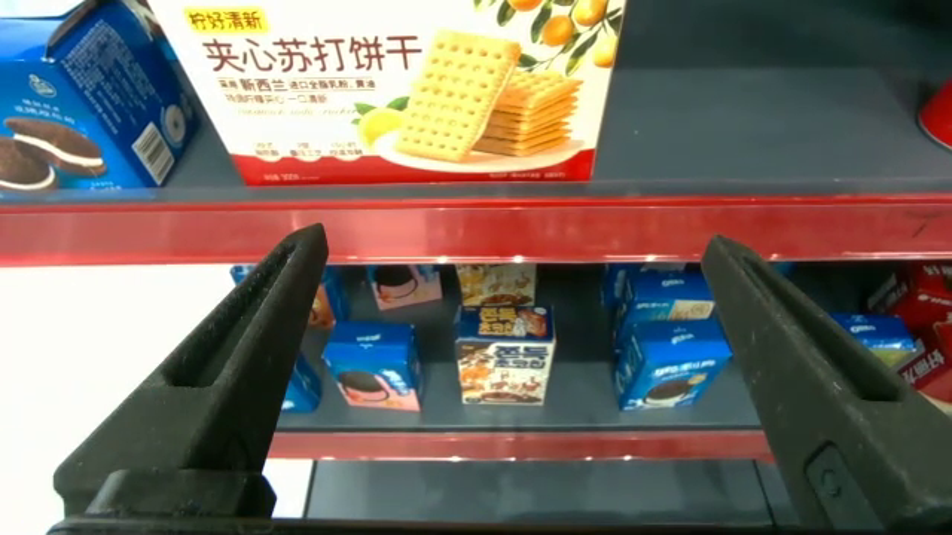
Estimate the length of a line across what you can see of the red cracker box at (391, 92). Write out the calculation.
Actual size: about 20.2 cm
Opposite edges: (198, 92), (606, 92)
Apparent size = 606 - 198 = 408 px
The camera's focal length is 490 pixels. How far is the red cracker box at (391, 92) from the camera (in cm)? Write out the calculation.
Distance from the camera = focal length * actual size / apparent size = 490 * 20.2 / 408 = 24.3 cm
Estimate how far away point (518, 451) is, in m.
0.62
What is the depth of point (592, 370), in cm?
65.7
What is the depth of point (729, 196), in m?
0.28
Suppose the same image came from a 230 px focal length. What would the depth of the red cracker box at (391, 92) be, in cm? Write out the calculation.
Distance from the camera = focal length * actual size / apparent size = 230 * 20.2 / 408 = 11.4 cm
